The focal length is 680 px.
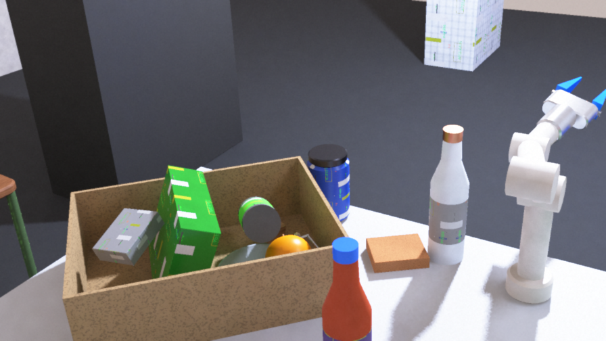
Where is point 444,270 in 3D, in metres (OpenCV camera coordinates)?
(0.230, 0.163, 1.102)

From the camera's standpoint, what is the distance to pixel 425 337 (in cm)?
96.4

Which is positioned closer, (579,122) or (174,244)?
(174,244)

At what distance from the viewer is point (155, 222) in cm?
104.3

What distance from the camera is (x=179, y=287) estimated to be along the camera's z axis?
0.93 meters

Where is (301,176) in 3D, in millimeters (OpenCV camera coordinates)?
(-2, 10, 1212)

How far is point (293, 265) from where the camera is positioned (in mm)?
959

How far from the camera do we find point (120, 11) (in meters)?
2.48

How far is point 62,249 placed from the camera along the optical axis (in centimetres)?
253.6

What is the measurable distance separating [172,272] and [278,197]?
0.33 meters

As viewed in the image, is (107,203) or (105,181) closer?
(107,203)

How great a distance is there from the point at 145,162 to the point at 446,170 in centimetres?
191.0

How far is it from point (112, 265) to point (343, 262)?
53.9cm

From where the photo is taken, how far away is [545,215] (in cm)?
96.1

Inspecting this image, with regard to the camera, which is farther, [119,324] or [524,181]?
[119,324]

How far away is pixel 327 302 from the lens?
0.80 meters

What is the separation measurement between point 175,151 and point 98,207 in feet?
5.77
